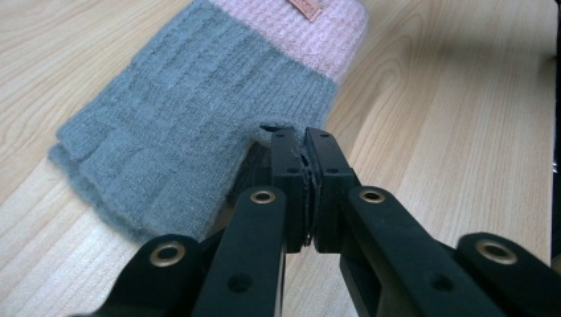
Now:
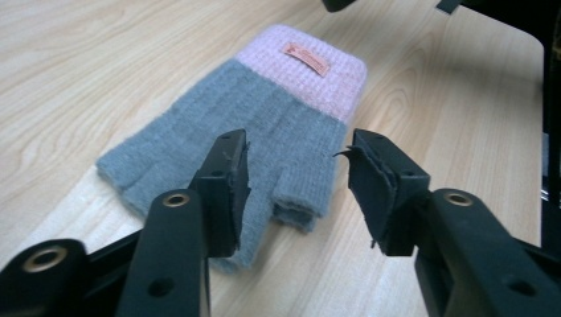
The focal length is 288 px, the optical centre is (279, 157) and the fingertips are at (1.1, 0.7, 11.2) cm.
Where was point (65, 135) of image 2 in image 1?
[16, 125]
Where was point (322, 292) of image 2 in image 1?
[299, 288]
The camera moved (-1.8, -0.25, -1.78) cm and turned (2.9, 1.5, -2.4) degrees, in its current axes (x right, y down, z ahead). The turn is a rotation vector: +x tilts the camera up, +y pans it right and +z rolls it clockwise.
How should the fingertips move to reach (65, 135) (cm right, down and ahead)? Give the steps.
Match in image 1: (16, 125)
Lens distortion: small
Corrected for the turn = (16, 125) rotated by (-2.9, -1.5, 2.4) degrees = (5, 128)
Shift in x = 5 - 65 = -60 px
Pixels from centre = 5 - 279 = -274 px
Depth = (focal length * move right - pixels from centre * move ahead) / shift = (288 * (-1.8) - (-274) * (-1.78)) / (-60) = (-518.4 - 487.72) / (-60) = -1006.12 / (-60) = 16.8 cm
Right of the camera = (x - centre x) * depth / focal length = (65 - 279) * 16.8 / 288 = -12.5 cm
Down from the camera = (y - centre y) * depth / focal length = (135 - 157) * 16.8 / 288 = -1.3 cm
Offset = (right, down, depth) - fingertips = (-12.5, -1.3, 16.8) - (1.1, 0.7, 11.2) = (-13.6, -2.0, 5.6) cm
Is that point where the fingertips would close? no
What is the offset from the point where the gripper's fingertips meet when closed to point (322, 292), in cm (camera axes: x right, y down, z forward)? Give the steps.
Match in image 1: (299, 288)
Lens distortion: small
Corrected for the turn = (299, 288) rotated by (-2.9, -1.5, 2.4) degrees = (286, 306)
Shift in x = 286 - 322 = -36 px
Pixels from centre = 286 - 279 = 7 px
Depth = (focal length * move right - pixels from centre * move ahead) / shift = (288 * (-1.8) - 7 * (-1.78)) / (-36) = (-518.4 - (-12.46)) / (-36) = -505.94 / (-36) = 14.1 cm
Right of the camera = (x - centre x) * depth / focal length = (322 - 279) * 14.1 / 288 = 2.1 cm
Down from the camera = (y - centre y) * depth / focal length = (292 - 157) * 14.1 / 288 = 6.6 cm
Offset = (right, down, depth) - fingertips = (2.1, 6.6, 14.1) - (1.1, 0.7, 11.2) = (1.0, 5.9, 2.9) cm
Is that point where the fingertips would close? no
